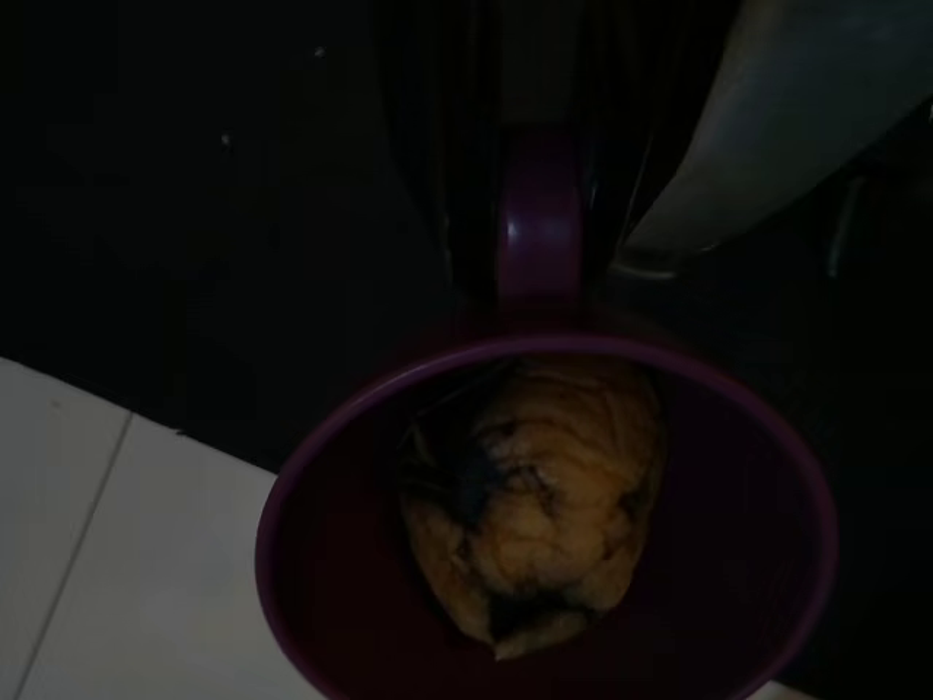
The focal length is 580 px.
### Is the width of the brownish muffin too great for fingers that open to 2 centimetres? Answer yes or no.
Yes.

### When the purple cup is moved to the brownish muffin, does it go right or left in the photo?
left

